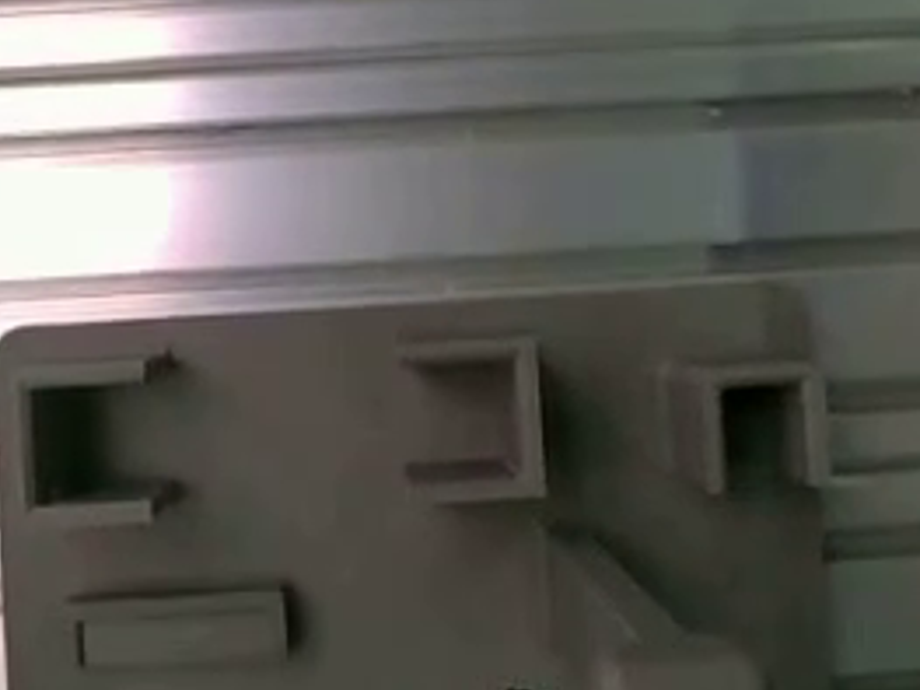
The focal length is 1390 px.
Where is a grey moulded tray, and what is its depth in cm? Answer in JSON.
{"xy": [302, 534], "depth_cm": 36.6}
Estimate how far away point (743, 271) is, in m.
0.378
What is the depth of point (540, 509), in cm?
36.8
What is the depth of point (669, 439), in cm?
36.6
